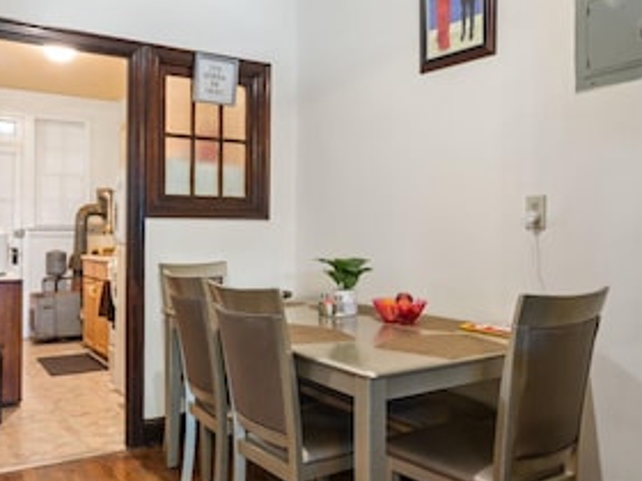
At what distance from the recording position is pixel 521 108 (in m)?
2.22

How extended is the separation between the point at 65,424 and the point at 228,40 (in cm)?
235

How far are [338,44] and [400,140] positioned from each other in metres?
0.75

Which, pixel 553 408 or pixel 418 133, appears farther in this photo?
pixel 418 133

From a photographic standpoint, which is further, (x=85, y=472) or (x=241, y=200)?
(x=241, y=200)

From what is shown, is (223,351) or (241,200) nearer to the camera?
(223,351)

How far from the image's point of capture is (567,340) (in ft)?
5.36

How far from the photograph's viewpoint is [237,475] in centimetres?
199

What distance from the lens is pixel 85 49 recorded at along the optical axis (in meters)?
2.76

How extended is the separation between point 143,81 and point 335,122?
103 centimetres

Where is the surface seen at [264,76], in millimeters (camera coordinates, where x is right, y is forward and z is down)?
(-348, 3361, -955)

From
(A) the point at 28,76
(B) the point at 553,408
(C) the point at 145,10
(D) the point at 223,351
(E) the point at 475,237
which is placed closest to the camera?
(B) the point at 553,408

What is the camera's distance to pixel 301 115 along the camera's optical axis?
3.42 metres

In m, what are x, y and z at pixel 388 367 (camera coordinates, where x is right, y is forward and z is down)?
(0.17, 1.61, 0.35)

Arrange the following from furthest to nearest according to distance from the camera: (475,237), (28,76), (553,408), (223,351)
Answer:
(28,76)
(475,237)
(223,351)
(553,408)

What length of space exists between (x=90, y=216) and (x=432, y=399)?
4547 millimetres

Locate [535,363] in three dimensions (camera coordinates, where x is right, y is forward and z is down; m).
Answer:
(0.55, 1.58, 0.32)

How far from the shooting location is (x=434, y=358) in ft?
5.61

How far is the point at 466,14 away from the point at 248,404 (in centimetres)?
174

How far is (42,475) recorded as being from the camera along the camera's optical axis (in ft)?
8.22

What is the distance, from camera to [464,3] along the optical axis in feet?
7.90

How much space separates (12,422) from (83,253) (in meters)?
2.80

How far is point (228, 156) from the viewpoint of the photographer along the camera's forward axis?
327 cm
